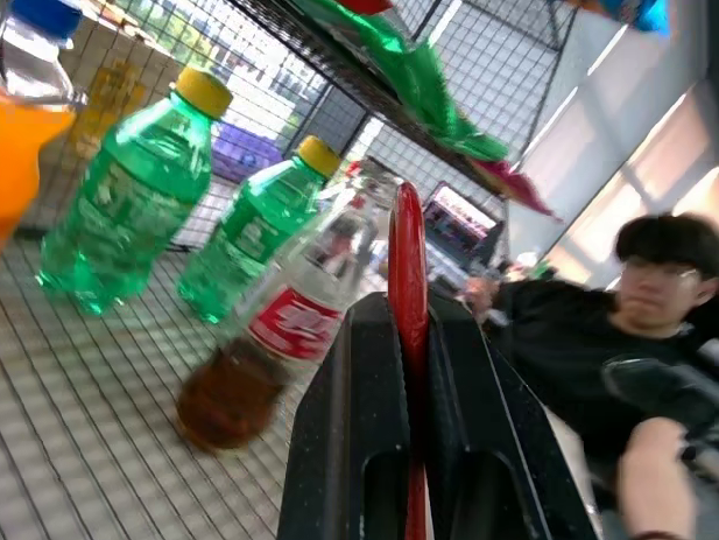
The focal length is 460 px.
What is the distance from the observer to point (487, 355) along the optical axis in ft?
0.23

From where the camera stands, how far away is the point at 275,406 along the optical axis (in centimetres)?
26.8

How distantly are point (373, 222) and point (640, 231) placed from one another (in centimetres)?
83.0

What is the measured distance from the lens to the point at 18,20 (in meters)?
0.18

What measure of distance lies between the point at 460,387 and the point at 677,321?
0.99m

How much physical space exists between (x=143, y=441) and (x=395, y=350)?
8.78 inches

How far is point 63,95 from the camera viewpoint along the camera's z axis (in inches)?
8.02

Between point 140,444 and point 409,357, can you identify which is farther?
point 140,444

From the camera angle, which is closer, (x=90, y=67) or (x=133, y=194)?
(x=133, y=194)

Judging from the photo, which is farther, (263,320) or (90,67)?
(90,67)

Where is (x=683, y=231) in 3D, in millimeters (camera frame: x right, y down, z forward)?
(600, -71, 844)

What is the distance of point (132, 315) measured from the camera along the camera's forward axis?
31.2 cm

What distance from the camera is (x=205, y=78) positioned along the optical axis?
0.26 m

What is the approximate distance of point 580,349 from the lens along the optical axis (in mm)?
883

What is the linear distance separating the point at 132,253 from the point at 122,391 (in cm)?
8.0

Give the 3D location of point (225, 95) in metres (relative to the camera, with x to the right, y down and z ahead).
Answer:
(-0.077, -0.100, 0.263)

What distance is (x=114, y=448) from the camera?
22.6 cm
